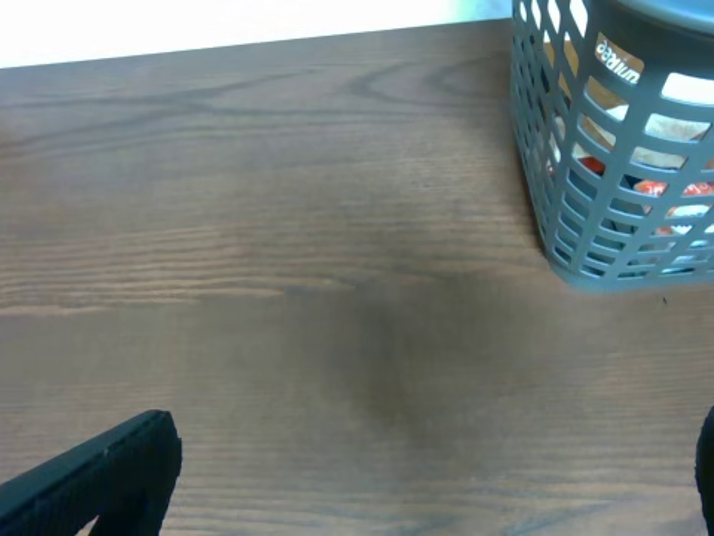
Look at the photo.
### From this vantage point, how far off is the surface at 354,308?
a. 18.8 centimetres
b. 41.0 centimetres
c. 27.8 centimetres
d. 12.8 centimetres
b

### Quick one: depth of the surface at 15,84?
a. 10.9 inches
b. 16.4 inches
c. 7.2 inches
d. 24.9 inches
d

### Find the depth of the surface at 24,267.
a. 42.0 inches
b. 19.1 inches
b

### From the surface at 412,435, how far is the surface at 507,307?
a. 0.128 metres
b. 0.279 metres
a

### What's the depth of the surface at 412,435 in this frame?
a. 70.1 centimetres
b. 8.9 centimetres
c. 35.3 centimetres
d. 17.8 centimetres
c

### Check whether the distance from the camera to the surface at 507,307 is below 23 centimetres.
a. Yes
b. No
b

